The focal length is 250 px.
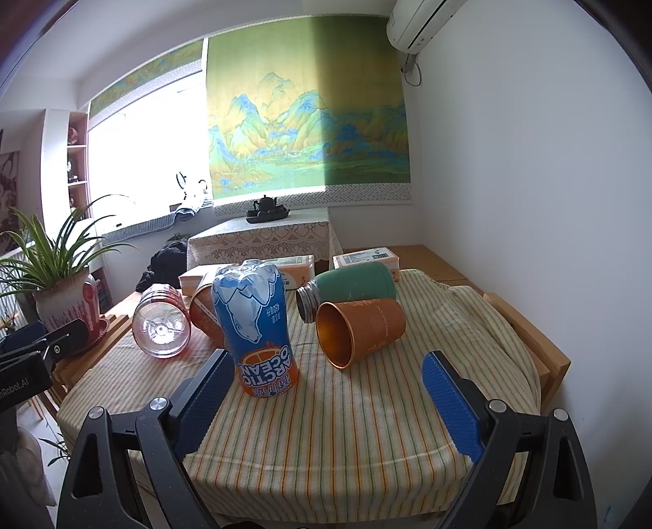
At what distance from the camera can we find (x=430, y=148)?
1.378 m

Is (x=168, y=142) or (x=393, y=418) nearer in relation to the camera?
(x=393, y=418)

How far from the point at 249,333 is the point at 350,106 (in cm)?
176.5

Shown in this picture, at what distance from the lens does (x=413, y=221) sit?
5.714 ft

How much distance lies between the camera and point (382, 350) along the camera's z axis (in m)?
0.284

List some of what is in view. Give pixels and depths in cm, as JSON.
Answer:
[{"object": "green flask", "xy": [350, 287], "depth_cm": 30.9}, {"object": "can", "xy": [256, 330], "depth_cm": 19.5}]

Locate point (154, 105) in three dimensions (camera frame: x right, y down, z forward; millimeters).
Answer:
(-1623, -1651, 1490)

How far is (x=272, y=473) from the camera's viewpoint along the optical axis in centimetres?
14.5

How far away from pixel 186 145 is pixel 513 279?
2413 mm

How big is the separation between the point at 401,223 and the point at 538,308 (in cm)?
122.1

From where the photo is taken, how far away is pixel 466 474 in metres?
0.126

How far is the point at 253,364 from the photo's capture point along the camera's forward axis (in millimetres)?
210

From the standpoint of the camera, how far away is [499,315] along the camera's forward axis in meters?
0.318

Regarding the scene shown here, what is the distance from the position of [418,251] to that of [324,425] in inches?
64.03

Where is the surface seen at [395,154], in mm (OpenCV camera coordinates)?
(479, -892, 1557)

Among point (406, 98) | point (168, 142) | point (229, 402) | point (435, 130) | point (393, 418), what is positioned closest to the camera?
point (393, 418)

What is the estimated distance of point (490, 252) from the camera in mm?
962

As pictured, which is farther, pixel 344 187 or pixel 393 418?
pixel 344 187
